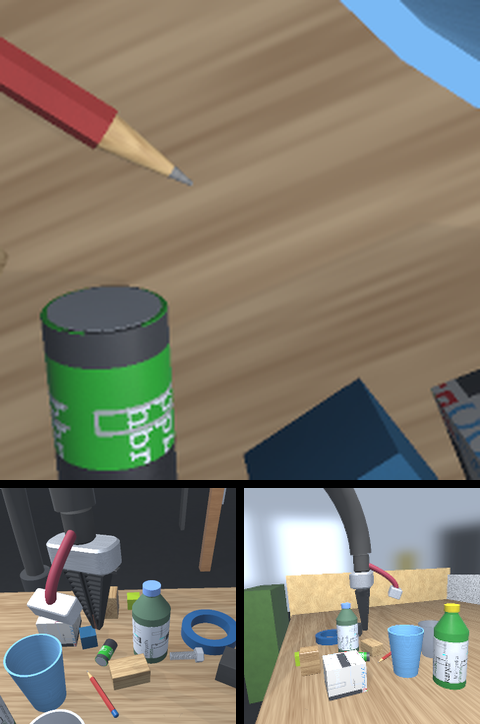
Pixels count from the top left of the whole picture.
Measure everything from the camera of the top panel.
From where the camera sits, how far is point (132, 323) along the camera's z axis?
170 millimetres

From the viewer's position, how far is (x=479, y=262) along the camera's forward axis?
7.82 inches

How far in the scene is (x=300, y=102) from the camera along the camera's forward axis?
184 millimetres

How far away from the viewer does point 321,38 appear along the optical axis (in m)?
0.180

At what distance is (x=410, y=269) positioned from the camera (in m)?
0.197

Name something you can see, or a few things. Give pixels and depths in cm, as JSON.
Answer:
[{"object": "battery", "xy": [111, 415], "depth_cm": 17.1}]

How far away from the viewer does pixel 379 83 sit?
0.184 m

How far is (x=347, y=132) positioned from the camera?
187 millimetres
